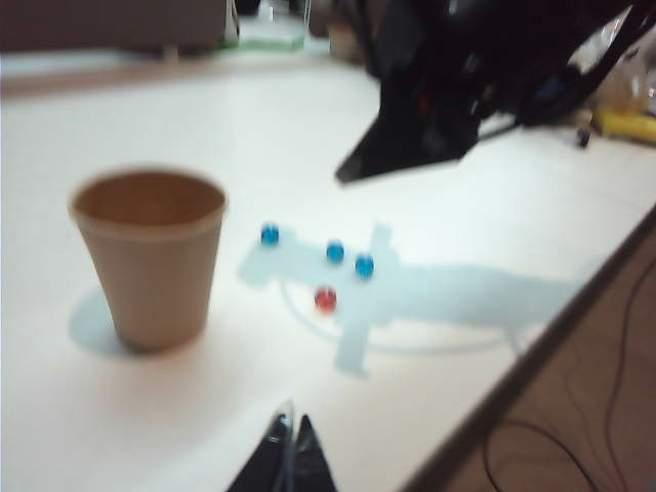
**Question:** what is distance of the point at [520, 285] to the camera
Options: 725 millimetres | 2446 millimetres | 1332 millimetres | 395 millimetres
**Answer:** 395 millimetres

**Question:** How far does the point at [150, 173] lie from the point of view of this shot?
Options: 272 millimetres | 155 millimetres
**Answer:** 272 millimetres

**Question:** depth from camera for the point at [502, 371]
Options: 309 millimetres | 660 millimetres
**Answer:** 309 millimetres

